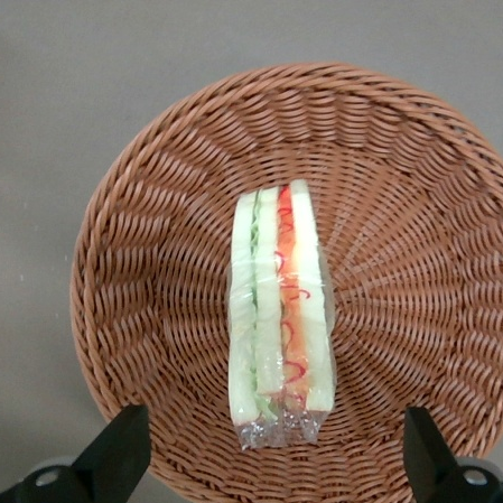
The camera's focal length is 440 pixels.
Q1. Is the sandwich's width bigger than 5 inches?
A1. No

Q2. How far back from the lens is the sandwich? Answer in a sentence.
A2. It's 8.7 inches away.

